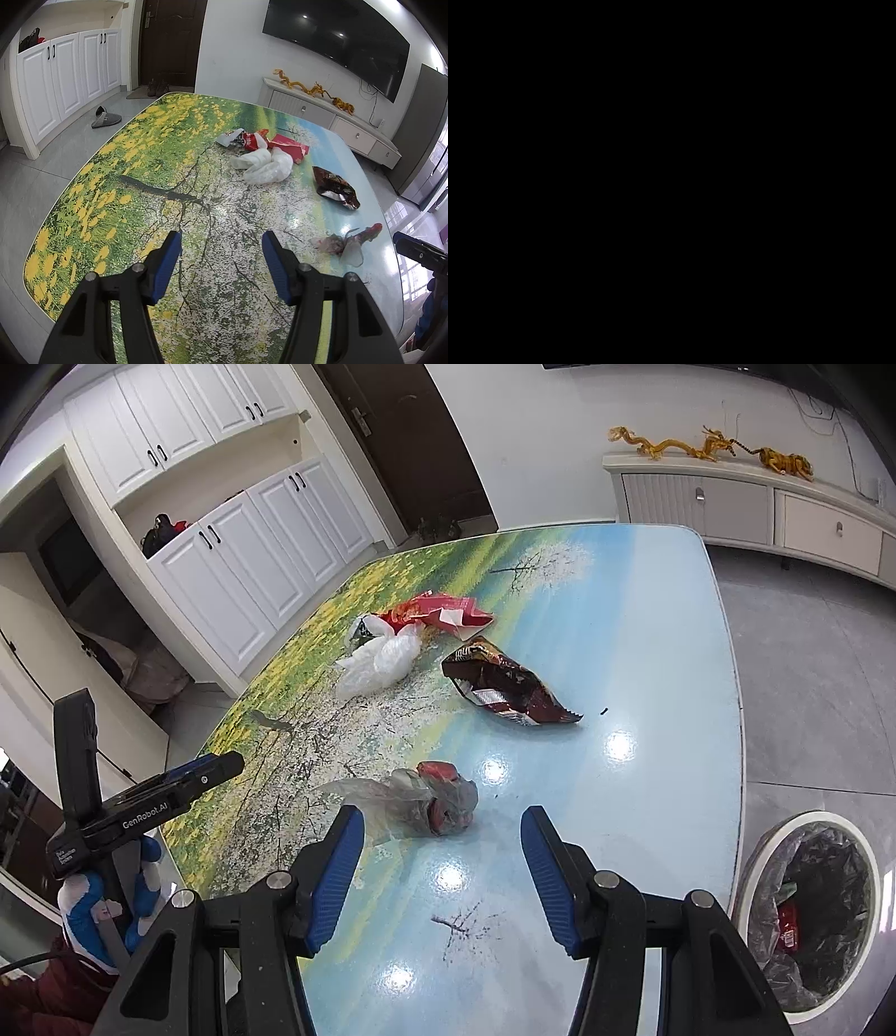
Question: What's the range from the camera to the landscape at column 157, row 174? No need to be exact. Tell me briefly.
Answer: Somewhere near 23cm.

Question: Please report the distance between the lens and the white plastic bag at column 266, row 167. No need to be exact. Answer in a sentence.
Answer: The white plastic bag at column 266, row 167 sits about 23cm away.

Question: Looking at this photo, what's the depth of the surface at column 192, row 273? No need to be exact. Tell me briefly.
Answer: 15cm from the camera.

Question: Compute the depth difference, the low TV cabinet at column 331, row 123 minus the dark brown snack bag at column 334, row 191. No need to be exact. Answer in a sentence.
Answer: The low TV cabinet at column 331, row 123 sits 94cm further back.

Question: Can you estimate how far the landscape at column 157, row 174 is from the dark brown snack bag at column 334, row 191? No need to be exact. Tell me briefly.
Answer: Roughly 27cm.

